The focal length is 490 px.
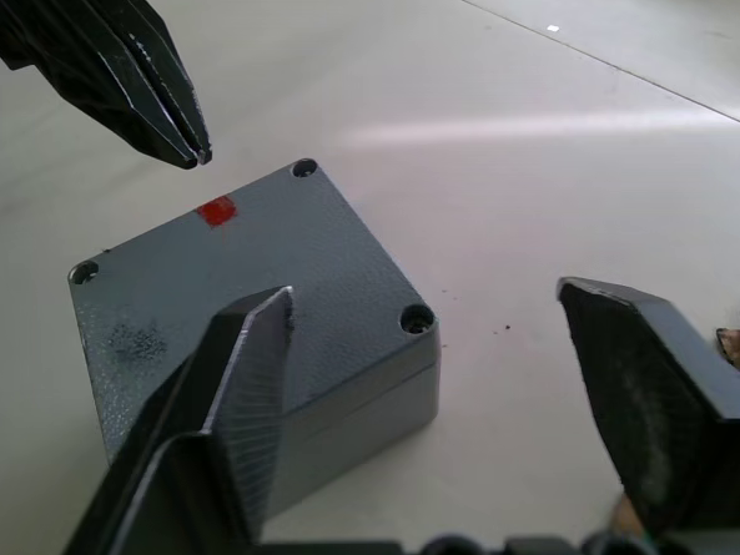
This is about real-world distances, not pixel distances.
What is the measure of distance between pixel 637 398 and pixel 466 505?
0.076 meters

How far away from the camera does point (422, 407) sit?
0.450 feet

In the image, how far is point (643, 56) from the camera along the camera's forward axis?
247 millimetres

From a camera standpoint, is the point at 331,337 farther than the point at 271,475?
Yes

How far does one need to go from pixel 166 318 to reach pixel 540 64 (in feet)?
0.755

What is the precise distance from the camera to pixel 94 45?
0.430 feet

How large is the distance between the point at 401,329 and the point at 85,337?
0.255 feet

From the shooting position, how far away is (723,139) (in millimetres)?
203

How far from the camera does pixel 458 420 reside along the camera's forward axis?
0.480ft

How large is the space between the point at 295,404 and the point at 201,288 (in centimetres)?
4.3

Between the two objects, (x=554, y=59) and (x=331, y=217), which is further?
(x=554, y=59)

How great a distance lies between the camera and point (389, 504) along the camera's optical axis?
5.35 inches

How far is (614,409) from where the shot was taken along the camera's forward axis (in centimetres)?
7.7

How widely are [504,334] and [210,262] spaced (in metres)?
0.094

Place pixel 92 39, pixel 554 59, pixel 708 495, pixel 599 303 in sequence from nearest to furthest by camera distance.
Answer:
pixel 708 495, pixel 599 303, pixel 92 39, pixel 554 59

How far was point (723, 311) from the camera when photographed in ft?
0.509

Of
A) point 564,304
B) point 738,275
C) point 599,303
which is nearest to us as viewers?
point 599,303

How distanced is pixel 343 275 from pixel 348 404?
31 millimetres

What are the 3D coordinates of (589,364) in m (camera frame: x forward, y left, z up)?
(0.088, -0.041, -0.016)

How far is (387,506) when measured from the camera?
0.444 ft

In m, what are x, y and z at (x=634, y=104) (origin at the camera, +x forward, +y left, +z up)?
(0.225, -0.125, 0.082)

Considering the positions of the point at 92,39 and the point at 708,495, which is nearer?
the point at 708,495

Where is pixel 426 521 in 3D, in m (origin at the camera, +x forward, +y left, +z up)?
(0.131, -0.015, -0.067)
